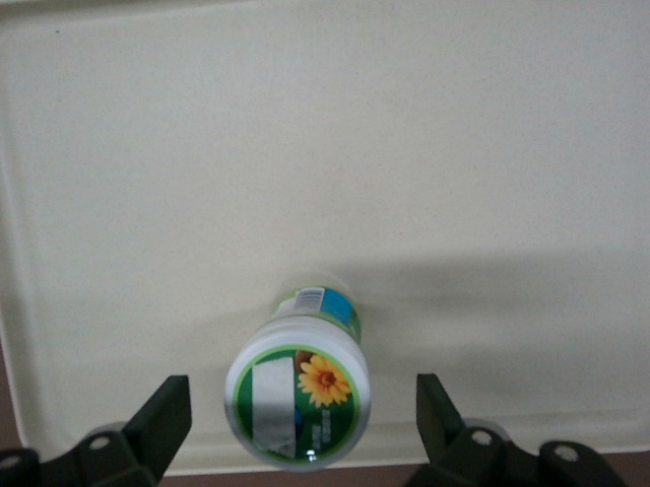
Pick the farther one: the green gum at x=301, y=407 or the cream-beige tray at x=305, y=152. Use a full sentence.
For the green gum at x=301, y=407 versus the cream-beige tray at x=305, y=152, the deeper object is the cream-beige tray.
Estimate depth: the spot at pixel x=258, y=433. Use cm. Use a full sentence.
The spot at pixel x=258, y=433 has a depth from the camera of 14.6 centimeters.
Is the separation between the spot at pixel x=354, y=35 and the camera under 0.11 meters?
no
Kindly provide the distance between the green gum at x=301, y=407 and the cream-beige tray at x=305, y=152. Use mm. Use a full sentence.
Taking depth into account, the green gum at x=301, y=407 and the cream-beige tray at x=305, y=152 are 130 millimeters apart.
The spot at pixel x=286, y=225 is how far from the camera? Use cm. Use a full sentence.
The spot at pixel x=286, y=225 has a depth from the camera of 21.8 centimeters.
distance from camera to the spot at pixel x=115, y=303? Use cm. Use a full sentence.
The spot at pixel x=115, y=303 has a depth from the camera of 22.7 centimeters.
